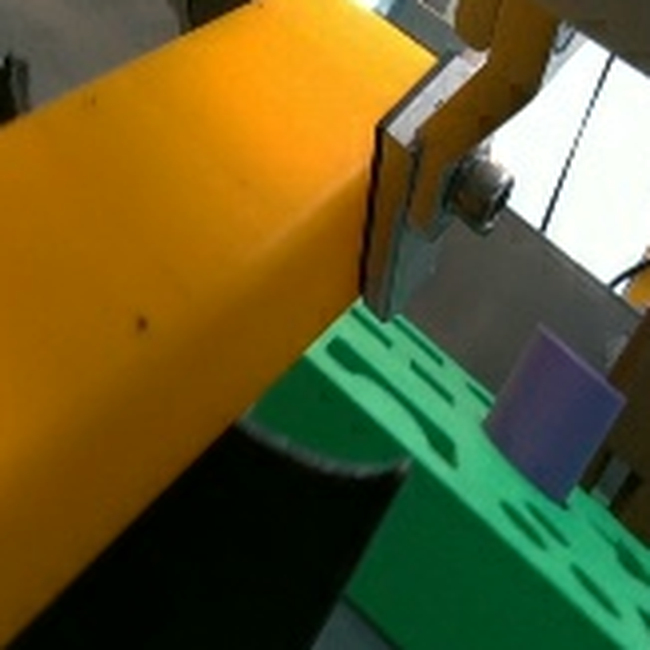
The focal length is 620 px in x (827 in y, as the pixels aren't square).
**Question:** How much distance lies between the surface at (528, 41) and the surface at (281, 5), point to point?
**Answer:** Just about 6.6 cm.

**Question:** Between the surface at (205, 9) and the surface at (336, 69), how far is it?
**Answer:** roughly 3.2 cm

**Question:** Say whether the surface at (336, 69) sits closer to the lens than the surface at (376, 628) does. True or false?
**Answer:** True.

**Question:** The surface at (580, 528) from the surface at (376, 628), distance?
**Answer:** ~13.0 cm

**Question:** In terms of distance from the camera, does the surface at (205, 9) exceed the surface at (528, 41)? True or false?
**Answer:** True.

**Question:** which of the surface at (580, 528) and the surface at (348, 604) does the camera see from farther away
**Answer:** The surface at (580, 528) is the farther one.

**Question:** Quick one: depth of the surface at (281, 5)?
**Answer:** The camera is 14.0 cm from the surface at (281, 5).

